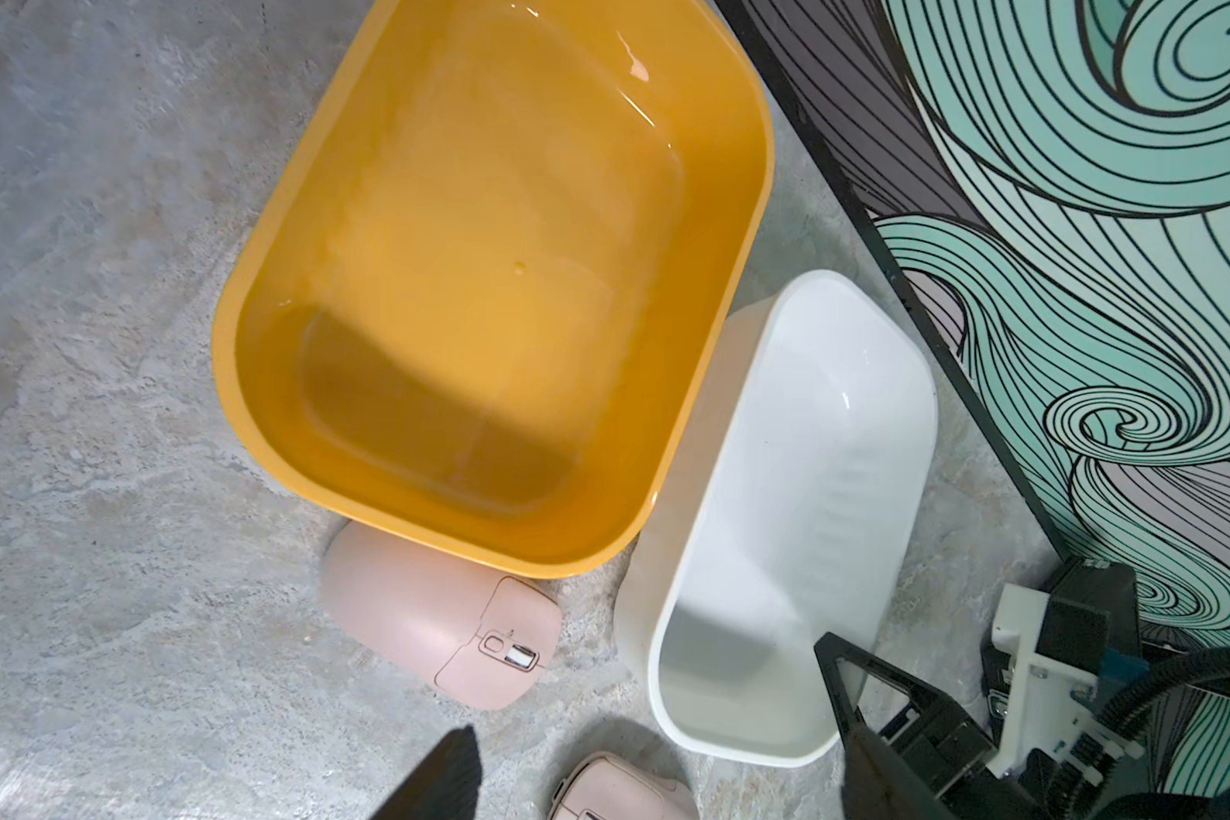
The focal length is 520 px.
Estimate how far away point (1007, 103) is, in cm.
31.7
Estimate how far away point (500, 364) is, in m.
0.26
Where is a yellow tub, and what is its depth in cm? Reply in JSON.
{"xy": [479, 289], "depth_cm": 24.8}
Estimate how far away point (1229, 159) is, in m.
0.28
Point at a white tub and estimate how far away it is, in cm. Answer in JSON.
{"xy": [774, 540], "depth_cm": 35.7}
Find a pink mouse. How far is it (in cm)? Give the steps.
Location: (438, 611)
Edge pixels: (324, 558), (544, 668)
Span in the image = √((544 − 324)² + (668 − 558)²) = 246 px
Real span ≈ 10.7 cm
Distance = focal length × real span ÷ span in the image = 520 × 10.7 ÷ 246 = 22.6 cm
